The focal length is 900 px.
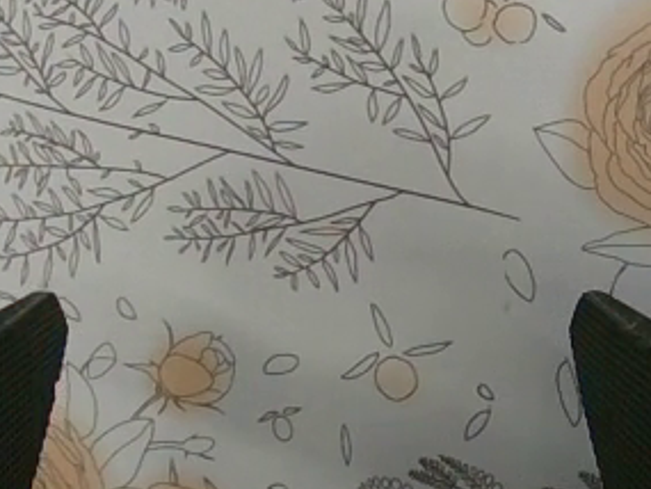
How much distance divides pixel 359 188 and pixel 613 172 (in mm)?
51

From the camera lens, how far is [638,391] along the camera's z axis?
0.12 m

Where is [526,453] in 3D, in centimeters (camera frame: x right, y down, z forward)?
(4.0, 4.1, 18.0)

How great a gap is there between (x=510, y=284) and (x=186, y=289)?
0.235 ft

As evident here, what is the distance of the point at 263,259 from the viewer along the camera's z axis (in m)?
0.20

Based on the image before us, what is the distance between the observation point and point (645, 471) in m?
0.12

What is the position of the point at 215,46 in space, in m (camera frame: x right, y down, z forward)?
(-0.024, -0.043, 0.195)

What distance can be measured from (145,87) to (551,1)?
91mm

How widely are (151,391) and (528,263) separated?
90 mm

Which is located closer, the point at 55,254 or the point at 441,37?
the point at 441,37

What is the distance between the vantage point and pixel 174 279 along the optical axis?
0.665 feet

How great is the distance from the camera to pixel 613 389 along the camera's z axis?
0.428 feet

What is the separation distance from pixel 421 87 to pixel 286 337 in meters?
0.06

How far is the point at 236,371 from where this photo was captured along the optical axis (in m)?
0.20

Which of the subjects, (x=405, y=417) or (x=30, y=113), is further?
(x=30, y=113)

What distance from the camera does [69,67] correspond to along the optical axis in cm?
20.7

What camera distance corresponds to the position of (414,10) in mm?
181

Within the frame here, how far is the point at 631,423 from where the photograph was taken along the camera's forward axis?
0.403 feet

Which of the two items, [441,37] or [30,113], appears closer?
[441,37]

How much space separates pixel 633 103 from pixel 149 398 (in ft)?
0.40

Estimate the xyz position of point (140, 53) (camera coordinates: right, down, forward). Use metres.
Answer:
(-0.042, -0.043, 0.201)
